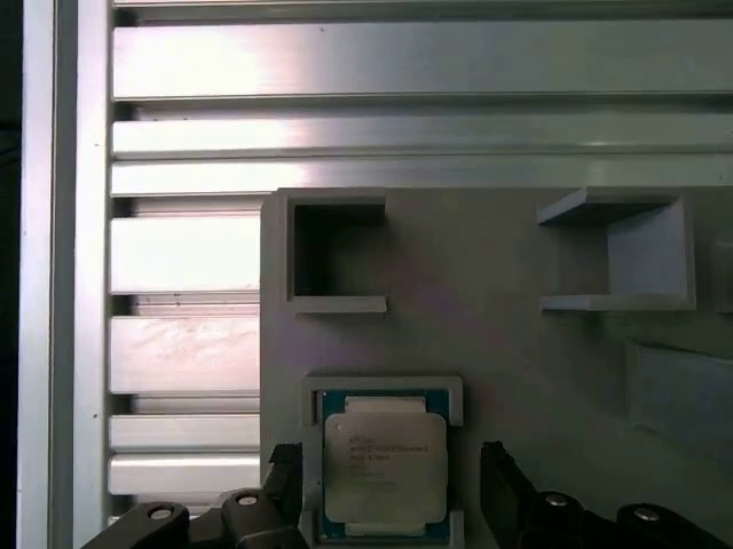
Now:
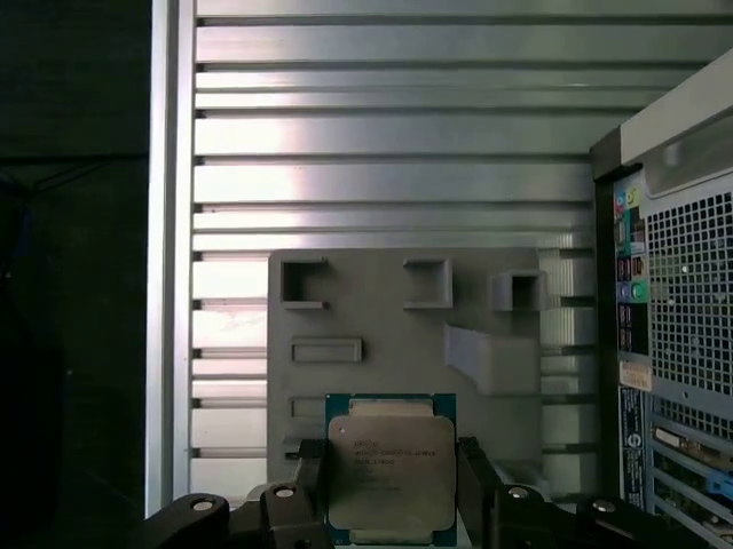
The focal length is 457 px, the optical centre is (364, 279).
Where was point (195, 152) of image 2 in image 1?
[114, 2]
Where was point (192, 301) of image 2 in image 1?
[112, 297]
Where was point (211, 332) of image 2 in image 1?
[149, 359]
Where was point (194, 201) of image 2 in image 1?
[113, 98]
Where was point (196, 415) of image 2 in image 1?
hidden
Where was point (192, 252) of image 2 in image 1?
[111, 198]
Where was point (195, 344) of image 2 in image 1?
[116, 386]
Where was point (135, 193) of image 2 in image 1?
hidden
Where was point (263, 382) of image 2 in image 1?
[255, 460]
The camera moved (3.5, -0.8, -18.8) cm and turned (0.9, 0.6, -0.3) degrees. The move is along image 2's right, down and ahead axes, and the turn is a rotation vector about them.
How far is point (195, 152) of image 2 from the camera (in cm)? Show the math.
Same point in image 1: (114, 2)
Lens distortion: small
With the camera's turn undone = (114, 2) rotated by (-0.9, -0.6, 0.3) degrees = (112, 9)
Shift in y = 9 - 152 = -143 px
Pixels from centre = 9 - 279 = -270 px
Depth = (focal length * move down - pixels from centre * move ahead) / shift = (457 * (-0.8) - (-270) * (-18.8)) / (-143) = (-365.6 - 5076) / (-143) = -5441.6 / (-143) = 38.1 cm
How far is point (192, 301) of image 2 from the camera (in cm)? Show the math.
Same point in image 1: (112, 297)
Lens distortion: small
With the camera's turn undone = (112, 297) rotated by (-0.9, -0.6, 0.3) degrees = (105, 303)
Shift in x = 105 - 192 = -87 px
Pixels from centre = 105 - 364 = -259 px
Depth = (focal length * move right - pixels from centre * move ahead) / shift = (457 * 3.5 - (-259) * (-18.8)) / (-87) = (1599.5 - 4869.2) / (-87) = -3269.7 / (-87) = 37.6 cm
